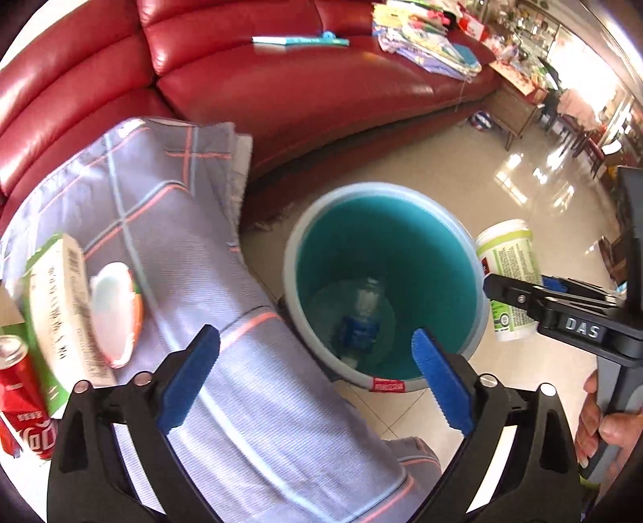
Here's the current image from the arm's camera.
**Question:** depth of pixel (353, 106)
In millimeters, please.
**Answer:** It's about 461 mm away.

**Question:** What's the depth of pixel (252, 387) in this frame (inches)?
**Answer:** Estimated at 5.1 in.

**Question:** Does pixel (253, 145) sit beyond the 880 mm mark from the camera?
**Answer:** No.

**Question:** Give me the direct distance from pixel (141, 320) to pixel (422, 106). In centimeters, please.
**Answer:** About 81.8 cm.

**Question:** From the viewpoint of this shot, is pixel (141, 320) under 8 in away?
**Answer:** Yes.

